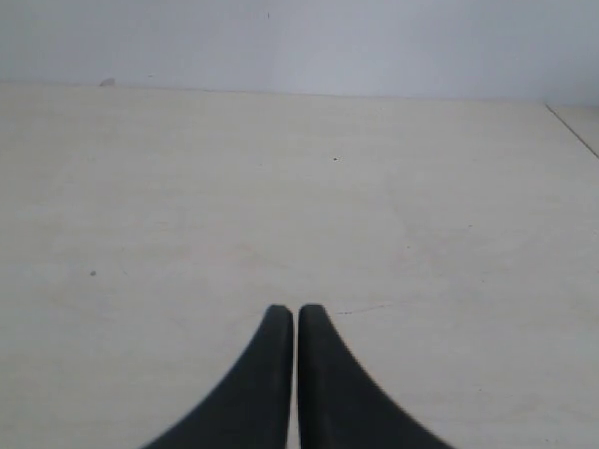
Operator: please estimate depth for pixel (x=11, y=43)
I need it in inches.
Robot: 23.7 in
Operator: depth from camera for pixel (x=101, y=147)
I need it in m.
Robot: 0.510 m
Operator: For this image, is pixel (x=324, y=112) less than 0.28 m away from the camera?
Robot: no
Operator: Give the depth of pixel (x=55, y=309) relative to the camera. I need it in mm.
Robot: 335 mm
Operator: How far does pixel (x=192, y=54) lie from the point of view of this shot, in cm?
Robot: 60.7 cm
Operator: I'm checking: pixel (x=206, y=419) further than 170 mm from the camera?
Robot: no
